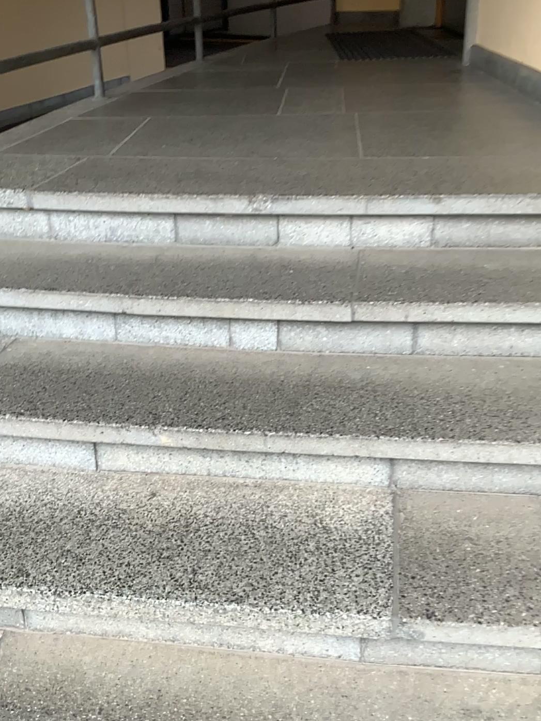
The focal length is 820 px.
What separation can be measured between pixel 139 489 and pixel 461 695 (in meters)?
0.71

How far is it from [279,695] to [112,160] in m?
1.66

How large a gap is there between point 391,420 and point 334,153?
1.05 meters

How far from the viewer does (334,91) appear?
3613mm

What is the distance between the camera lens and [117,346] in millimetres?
1912

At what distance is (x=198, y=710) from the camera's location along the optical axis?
134 centimetres

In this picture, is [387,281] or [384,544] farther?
[387,281]

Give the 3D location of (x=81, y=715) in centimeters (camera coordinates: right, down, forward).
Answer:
(-31, 58, 133)

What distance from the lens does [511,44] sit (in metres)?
3.30

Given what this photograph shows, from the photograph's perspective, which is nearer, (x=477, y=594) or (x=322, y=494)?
(x=477, y=594)

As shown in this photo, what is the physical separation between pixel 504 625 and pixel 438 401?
1.59 ft

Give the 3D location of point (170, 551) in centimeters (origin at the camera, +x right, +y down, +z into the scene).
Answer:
(-18, 35, 149)

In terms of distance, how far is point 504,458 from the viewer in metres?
1.57

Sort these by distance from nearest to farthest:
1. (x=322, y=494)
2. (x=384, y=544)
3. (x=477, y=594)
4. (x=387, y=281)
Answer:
1. (x=477, y=594)
2. (x=384, y=544)
3. (x=322, y=494)
4. (x=387, y=281)

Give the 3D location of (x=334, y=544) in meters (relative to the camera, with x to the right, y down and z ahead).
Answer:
(0.11, 0.33, 1.50)

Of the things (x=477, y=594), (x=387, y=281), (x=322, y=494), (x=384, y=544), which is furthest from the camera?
(x=387, y=281)

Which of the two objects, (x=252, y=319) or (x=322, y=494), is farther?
(x=252, y=319)

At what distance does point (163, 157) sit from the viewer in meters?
2.43

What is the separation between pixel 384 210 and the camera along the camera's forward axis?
6.61 feet

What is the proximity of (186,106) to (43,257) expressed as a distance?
4.99 feet

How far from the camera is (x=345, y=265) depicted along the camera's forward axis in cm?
189

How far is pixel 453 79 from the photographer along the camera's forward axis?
388 cm

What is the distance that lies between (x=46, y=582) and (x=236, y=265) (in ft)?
2.80
